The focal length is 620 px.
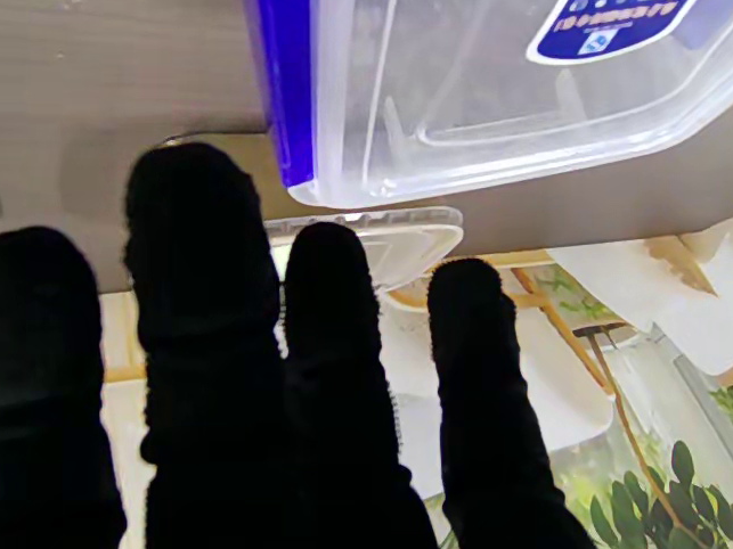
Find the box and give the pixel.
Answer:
[502, 15]

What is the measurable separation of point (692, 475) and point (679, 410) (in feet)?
0.237

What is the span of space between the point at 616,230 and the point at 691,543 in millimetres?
328

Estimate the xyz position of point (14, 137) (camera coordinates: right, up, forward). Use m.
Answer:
(-0.144, 0.056, 0.244)

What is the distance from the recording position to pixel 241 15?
21.0 centimetres

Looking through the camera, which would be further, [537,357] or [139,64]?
[537,357]

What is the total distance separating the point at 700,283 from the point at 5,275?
35.78 inches

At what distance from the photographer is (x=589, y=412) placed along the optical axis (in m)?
0.639

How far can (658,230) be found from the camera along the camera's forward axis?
0.797 meters

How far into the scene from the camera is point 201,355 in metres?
0.063

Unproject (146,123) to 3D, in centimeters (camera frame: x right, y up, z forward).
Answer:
(-9.4, 6.5, 25.7)

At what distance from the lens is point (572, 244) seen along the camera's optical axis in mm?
741

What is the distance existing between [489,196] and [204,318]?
17.21 inches

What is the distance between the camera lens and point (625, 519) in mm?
599

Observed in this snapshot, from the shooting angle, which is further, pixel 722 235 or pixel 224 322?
pixel 722 235

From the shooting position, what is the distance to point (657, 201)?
25.20 inches

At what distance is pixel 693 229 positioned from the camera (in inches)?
34.15
